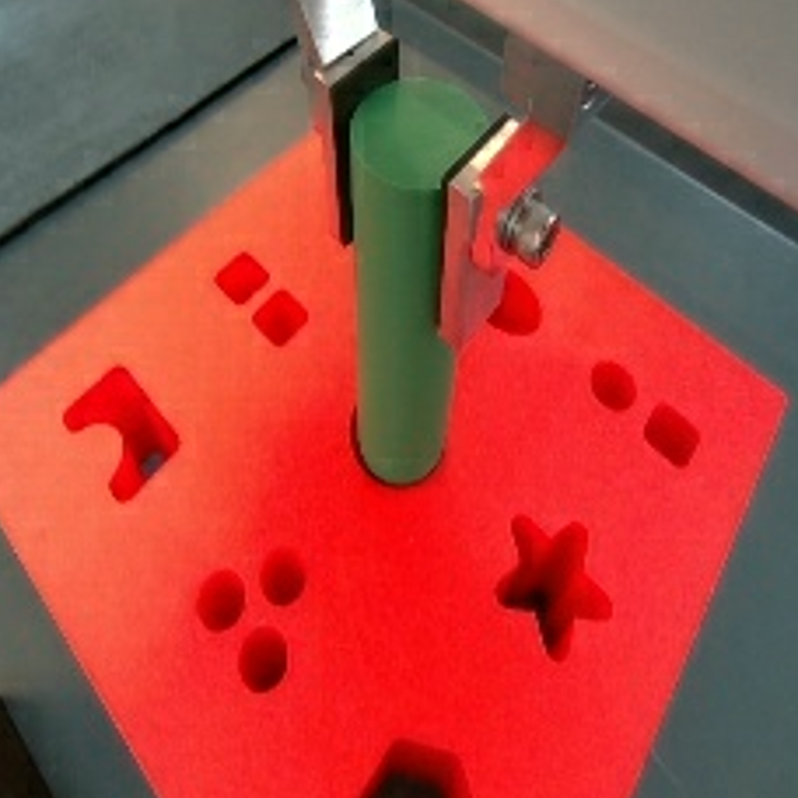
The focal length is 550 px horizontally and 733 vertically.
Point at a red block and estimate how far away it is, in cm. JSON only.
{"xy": [267, 628], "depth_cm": 16.9}
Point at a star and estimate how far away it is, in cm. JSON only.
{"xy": [547, 582], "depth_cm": 20.6}
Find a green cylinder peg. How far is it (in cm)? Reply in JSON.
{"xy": [407, 138], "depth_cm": 12.4}
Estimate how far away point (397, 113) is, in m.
0.128
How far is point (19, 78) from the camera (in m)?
0.307
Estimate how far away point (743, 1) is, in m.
0.063
